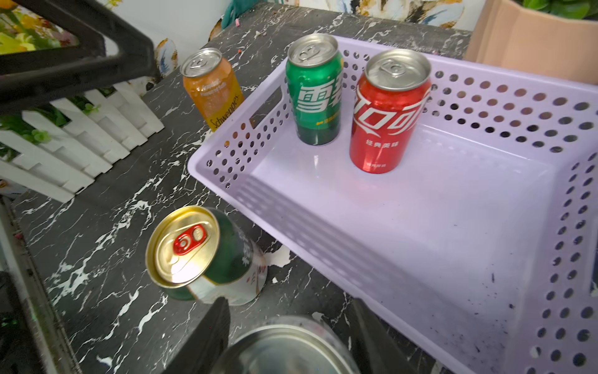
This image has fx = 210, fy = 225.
(1) I'd like to know the width of the green can seen at 314,64. (in inches)
Solution: 2.4
